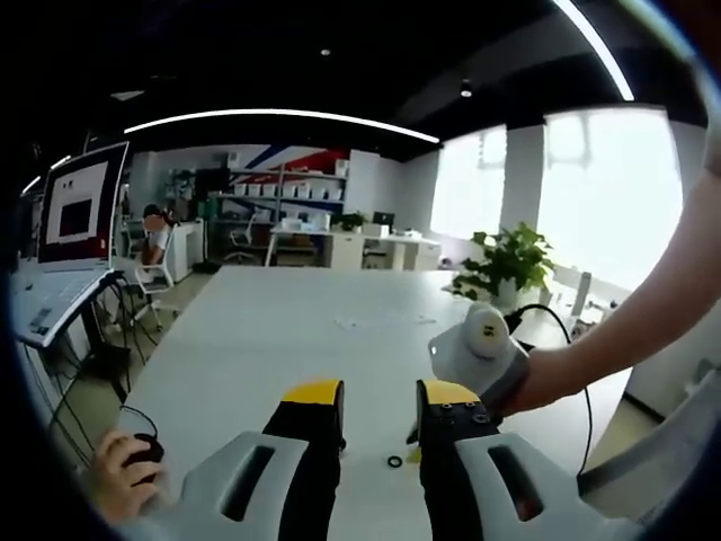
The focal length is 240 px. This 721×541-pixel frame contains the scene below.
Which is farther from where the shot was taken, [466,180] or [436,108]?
[466,180]

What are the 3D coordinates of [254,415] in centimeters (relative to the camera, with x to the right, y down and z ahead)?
(-18.3, 20.8, 27.5)

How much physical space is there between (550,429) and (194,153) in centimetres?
693.2

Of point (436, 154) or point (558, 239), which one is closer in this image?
point (558, 239)

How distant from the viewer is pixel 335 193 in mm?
5239

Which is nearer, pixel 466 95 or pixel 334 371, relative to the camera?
pixel 334 371

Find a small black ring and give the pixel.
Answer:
[394,462]

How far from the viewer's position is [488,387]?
0.165m

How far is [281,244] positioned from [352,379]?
14.987 feet

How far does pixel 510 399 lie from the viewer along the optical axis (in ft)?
0.550

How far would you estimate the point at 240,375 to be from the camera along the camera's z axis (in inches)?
13.75

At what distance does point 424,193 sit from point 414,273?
4022mm

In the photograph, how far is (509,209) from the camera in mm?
2712

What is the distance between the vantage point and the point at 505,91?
2.057 meters

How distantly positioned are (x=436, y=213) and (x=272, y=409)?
4576 millimetres

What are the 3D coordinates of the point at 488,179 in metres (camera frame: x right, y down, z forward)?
(1.699, -1.460, 3.172)

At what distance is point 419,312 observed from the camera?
77.1 cm

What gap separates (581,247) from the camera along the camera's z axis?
5.891 feet
